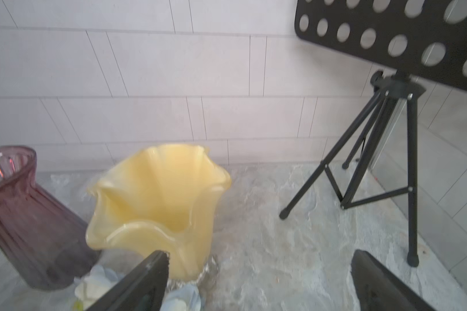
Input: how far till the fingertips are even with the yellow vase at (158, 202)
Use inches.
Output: 5.8 in
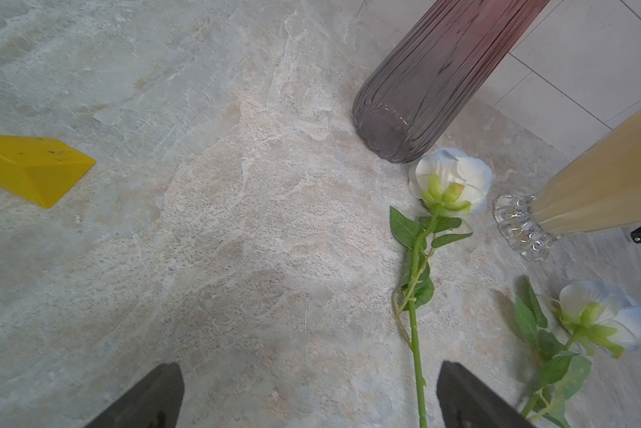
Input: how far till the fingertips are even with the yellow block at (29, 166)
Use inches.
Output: 2.8 in
